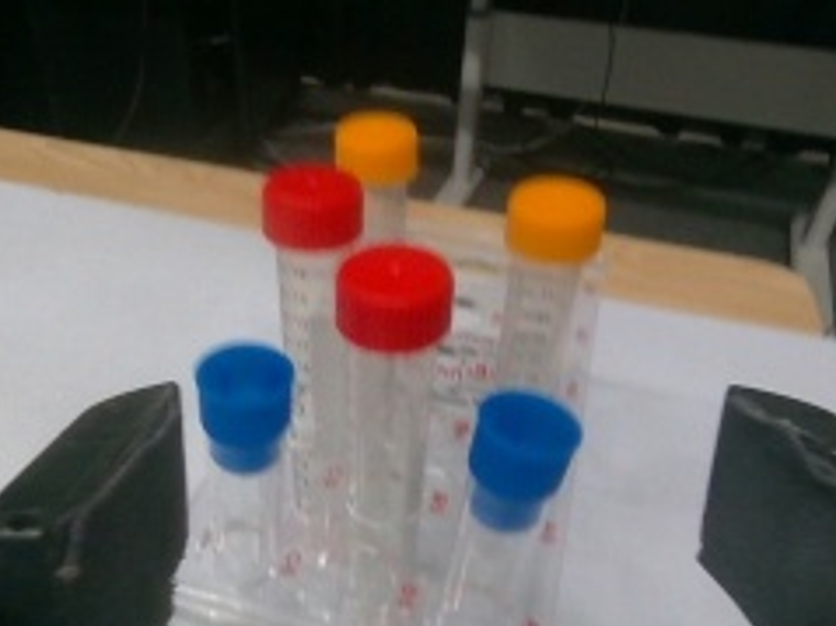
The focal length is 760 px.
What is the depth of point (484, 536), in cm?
13.0
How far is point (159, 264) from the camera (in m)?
0.366
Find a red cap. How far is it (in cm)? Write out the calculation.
Location: (393, 285)
Edge pixels: (337, 299), (452, 299)
Size in the image = 452 - 337 = 115 px
Actual size ≈ 2.0 cm
Distance from the camera = focal length × actual size / size in the image = 760 × 2.0 / 115 = 13.2 cm
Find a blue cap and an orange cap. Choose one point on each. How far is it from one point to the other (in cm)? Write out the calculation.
Blue cap: pixel (243, 372), depth ≈ 12.7 cm
Orange cap: pixel (557, 208), depth ≈ 16.2 cm
Offset across the image ≈ 7.1 cm
Depth offset = 16.2 - 12.7 = 3.5 cm
Straight-line distance = √(offset across the image² + depth offset²) = √(7.1² + 3.5²) = 7.9 cm
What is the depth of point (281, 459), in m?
0.136
